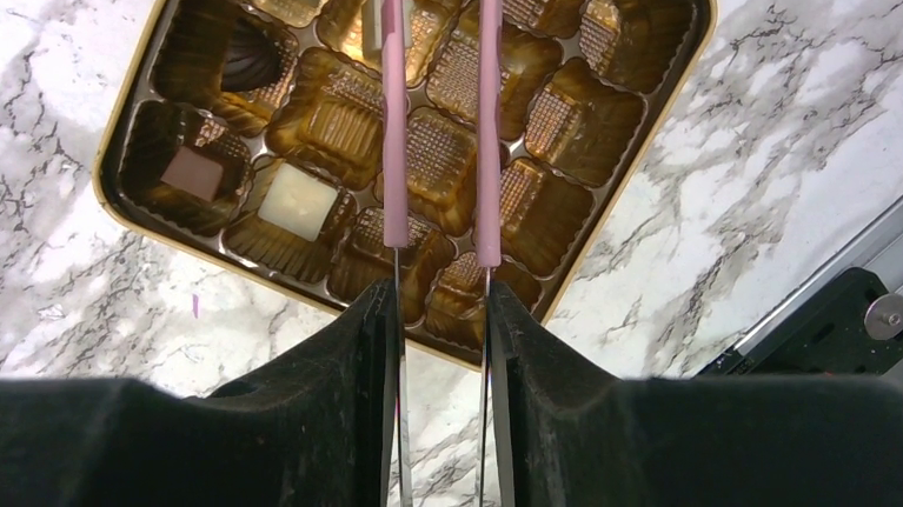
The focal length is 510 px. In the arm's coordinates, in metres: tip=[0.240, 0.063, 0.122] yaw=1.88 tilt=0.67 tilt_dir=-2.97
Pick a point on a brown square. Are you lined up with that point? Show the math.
Brown square: pixel (193, 174)
Spot straight below the gripper: (431, 228)
Error right in the picture ≈ -0.093 m
Error up in the picture ≈ 0.030 m
Picture right, in the arm's axes = (cos(yaw), sin(yaw)) = (cos(1.88), sin(1.88)) = (-0.304, 0.953)
Picture up, in the arm's axes = (-sin(yaw), cos(yaw)) = (-0.953, -0.304)
Move = error right × picture right + error up × picture up = -0.093 × (-0.304, 0.953) + 0.030 × (-0.953, -0.304) = (0.000, -0.098) m
New position = tip + move = (0.240, 0.063) + (0.000, -0.098) = (0.240, -0.035) m
Length of the move = √(0.000² + (-0.098)²) = 0.098 m
Lined up (within 0.02 m)? 0.098 ≥ 0.02, so no
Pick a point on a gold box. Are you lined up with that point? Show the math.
Gold box: pixel (572, 119)
Spot straight below the gripper: (431, 228)
Error right in the picture ≈ 0.070 m
Error up in the picture ≈ 0.048 m
Picture right, in the arm's axes = (cos(yaw), sin(yaw)) = (cos(1.88), sin(1.88)) = (-0.304, 0.953)
Picture up, in the arm's axes = (-sin(yaw), cos(yaw)) = (-0.953, -0.304)
Move = error right × picture right + error up × picture up = 0.070 × (-0.304, 0.953) + 0.048 × (-0.953, -0.304) = (-0.067, 0.052) m
New position = tip + move = (0.240, 0.063) + (-0.067, 0.052) = (0.173, 0.115) m
Length of the move = √((-0.067)² + 0.052²) = 0.085 m
Lined up (within 0.02 m)? 0.085 ≥ 0.02, so no
